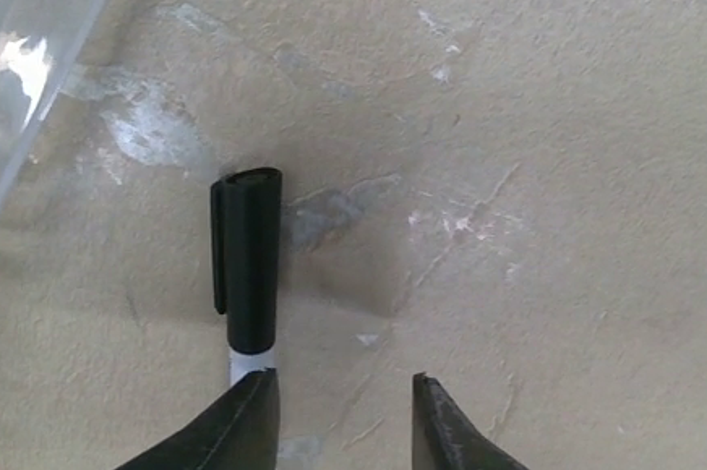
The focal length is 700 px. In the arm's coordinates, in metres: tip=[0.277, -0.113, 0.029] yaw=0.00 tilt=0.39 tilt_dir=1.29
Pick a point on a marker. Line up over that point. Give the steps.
Marker: at (245, 192)
Going straight down, the gripper lands at: (334, 337)
Offset right in the image ≈ -0.017 m
Offset up in the image ≈ 0.040 m
Image right, in the arm's axes = (cos(yaw), sin(yaw)) = (cos(0.00), sin(0.00)) = (1.000, 0.000)
Image up, in the arm's axes = (-sin(yaw), cos(yaw)) = (0.000, 1.000)
Move = offset right × image right + offset up × image up = -0.017 × (1.000, 0.000) + 0.040 × (0.000, 1.000) = (-0.017, 0.040) m
Target = tip + move = (0.277, -0.113) + (-0.017, 0.040) = (0.260, -0.073) m
Distance to move = √((-0.017)² + 0.040²) = 0.043 m
Lined up before moving (within 0.02 m)? 0.043 ≥ 0.02, so no
